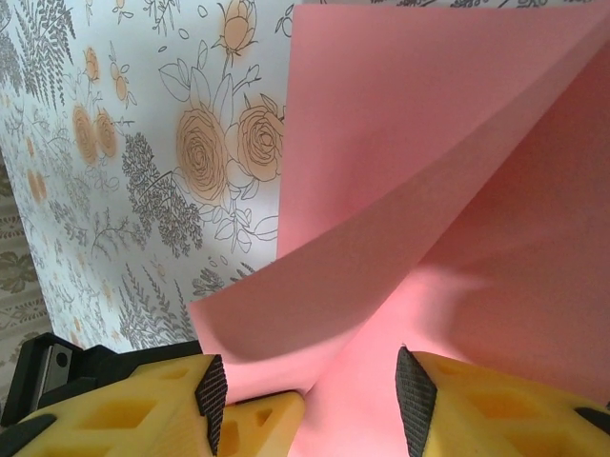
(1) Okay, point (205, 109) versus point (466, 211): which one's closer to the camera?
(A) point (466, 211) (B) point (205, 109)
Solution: (A)
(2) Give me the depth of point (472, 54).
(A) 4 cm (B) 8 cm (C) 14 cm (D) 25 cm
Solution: (B)
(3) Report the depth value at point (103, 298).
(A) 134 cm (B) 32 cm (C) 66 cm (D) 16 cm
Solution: (B)
